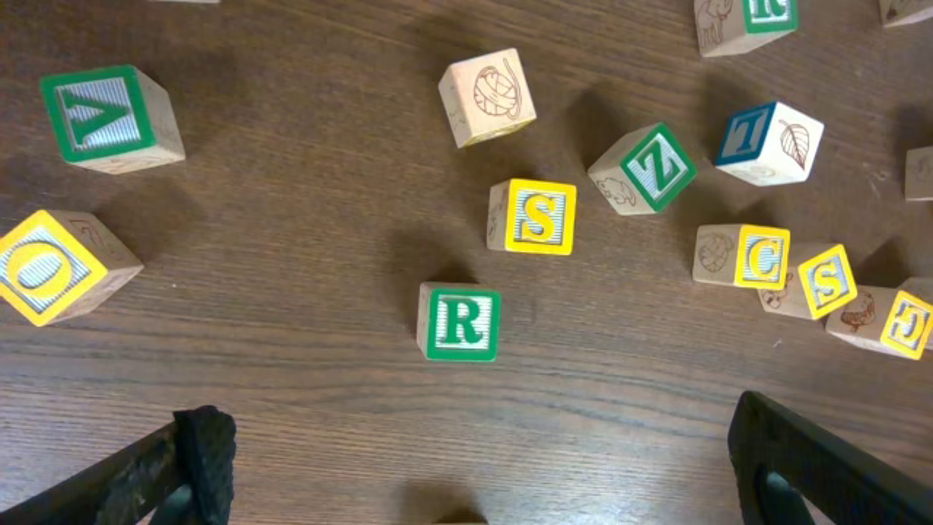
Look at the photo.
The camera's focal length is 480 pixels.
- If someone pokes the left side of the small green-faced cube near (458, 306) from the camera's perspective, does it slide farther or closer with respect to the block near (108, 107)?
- Farther
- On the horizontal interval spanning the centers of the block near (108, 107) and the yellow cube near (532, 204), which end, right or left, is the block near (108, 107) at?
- Left
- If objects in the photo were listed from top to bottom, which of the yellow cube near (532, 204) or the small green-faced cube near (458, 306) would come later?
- The small green-faced cube
